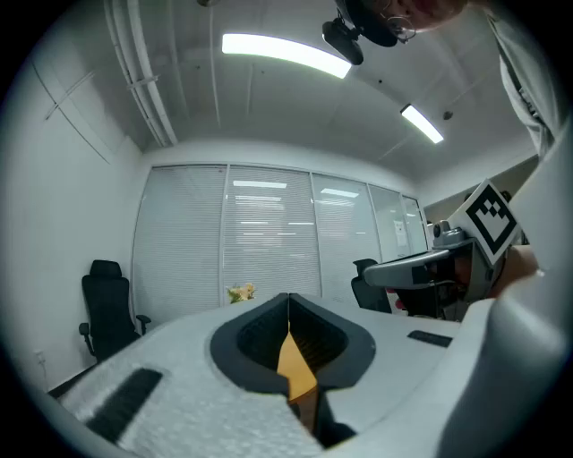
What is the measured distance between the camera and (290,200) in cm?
165.4

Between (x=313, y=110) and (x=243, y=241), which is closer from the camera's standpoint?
(x=243, y=241)

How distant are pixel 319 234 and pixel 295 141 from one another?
59.25 inches

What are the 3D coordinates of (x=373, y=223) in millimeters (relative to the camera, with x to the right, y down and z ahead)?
(1378, -86, 1928)

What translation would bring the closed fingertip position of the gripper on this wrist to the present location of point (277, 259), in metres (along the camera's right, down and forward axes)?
(-0.114, 0.287, 1.327)

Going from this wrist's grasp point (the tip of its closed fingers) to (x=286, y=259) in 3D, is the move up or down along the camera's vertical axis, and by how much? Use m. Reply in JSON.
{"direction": "down", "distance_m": 0.292}

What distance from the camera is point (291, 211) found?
1620 mm

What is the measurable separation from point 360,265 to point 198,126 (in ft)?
9.54

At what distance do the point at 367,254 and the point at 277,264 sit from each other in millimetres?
1294

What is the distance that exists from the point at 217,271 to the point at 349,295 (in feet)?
5.24

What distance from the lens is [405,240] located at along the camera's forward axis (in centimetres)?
206.1

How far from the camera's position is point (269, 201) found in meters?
1.58

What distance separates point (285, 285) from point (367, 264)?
2.877 feet

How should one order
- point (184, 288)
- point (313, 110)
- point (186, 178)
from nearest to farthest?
point (184, 288), point (186, 178), point (313, 110)

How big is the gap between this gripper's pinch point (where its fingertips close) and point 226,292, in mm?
1404

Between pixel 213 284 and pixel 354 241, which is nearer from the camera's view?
pixel 213 284

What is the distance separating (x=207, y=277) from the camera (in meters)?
1.22

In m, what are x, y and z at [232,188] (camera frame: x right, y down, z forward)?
(-0.649, -0.482, 1.509)

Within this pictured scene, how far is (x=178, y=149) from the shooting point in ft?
4.74

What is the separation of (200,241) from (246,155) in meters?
1.25

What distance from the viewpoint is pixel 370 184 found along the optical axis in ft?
6.96

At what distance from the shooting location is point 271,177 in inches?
65.88

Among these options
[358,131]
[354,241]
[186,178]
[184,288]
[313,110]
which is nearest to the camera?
[184,288]

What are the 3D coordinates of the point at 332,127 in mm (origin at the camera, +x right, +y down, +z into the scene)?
(914, -2029, 2255)

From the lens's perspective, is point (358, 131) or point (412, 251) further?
point (358, 131)

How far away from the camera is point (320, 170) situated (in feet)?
6.22

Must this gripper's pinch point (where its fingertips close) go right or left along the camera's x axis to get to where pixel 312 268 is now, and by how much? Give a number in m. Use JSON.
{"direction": "right", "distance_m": 0.282}
